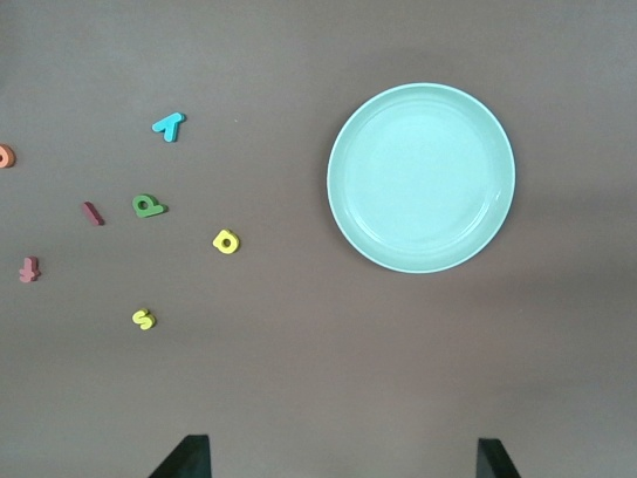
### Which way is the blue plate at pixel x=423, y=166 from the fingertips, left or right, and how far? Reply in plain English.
Lining my fingers up with the blue plate at pixel x=423, y=166 takes a sideways move of 6.4 centimetres right.

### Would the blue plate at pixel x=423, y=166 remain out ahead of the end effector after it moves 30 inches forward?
No

